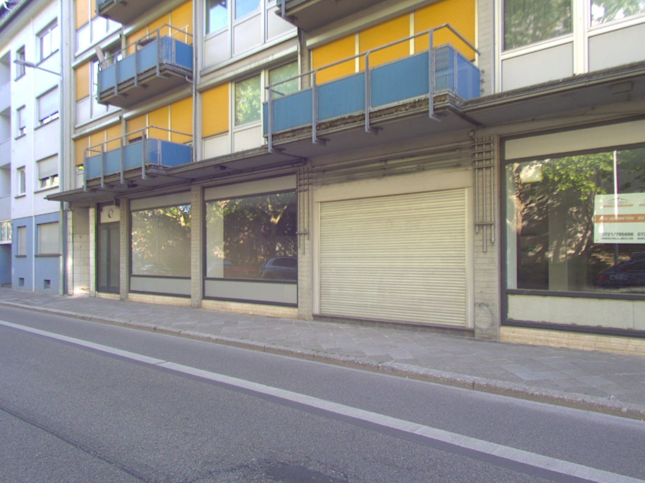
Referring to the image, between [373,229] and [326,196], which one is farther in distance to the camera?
[326,196]

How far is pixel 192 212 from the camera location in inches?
606

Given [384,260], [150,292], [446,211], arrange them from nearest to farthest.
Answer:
[446,211] → [384,260] → [150,292]

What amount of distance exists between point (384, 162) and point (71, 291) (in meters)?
14.2

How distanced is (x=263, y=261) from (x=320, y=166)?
10636mm

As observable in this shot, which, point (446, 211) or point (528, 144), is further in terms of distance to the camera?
point (446, 211)

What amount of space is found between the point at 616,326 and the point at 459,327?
7.48ft

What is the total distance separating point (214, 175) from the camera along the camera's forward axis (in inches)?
494

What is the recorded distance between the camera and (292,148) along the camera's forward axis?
9.48m

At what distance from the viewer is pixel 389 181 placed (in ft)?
30.8

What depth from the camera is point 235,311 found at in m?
12.0

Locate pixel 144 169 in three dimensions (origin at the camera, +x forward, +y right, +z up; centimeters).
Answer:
(1208, -470, 184)

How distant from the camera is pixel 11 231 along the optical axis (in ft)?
72.2

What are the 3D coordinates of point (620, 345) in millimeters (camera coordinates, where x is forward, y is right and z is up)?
(7044, 4264, -1451)

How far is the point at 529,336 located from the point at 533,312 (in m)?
0.38

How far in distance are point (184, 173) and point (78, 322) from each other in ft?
15.4

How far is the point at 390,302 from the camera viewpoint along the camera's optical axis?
30.6 ft

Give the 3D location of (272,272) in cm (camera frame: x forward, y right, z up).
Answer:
(2089, -227, -134)

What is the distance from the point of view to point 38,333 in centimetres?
966

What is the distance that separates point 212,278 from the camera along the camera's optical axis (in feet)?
42.6

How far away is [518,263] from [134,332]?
793 cm

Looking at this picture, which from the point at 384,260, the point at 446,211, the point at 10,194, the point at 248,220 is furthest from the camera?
the point at 10,194

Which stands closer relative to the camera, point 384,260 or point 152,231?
point 384,260
